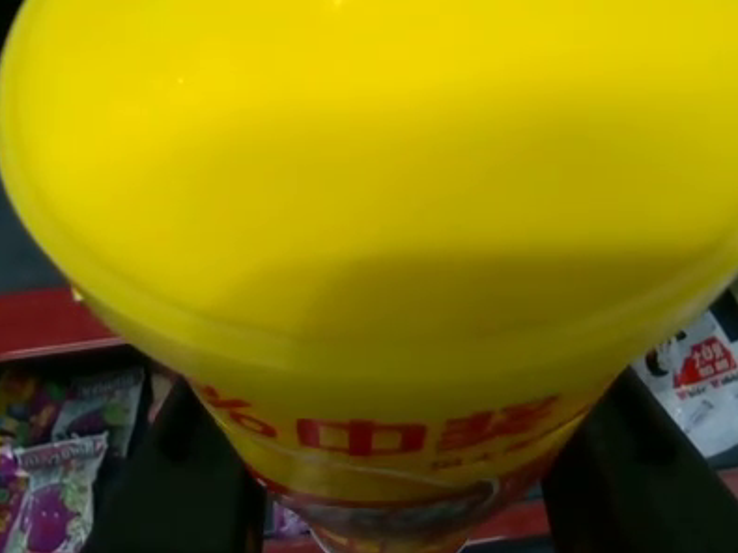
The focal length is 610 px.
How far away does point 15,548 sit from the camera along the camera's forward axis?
2.031ft

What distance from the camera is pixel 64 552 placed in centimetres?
61.2

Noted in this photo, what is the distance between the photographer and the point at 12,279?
34.8 cm

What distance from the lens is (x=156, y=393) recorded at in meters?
0.74

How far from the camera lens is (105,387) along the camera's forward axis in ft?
2.45

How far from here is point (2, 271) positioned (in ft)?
1.16

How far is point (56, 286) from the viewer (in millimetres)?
339

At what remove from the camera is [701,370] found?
0.71m

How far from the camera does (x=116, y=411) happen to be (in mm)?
725
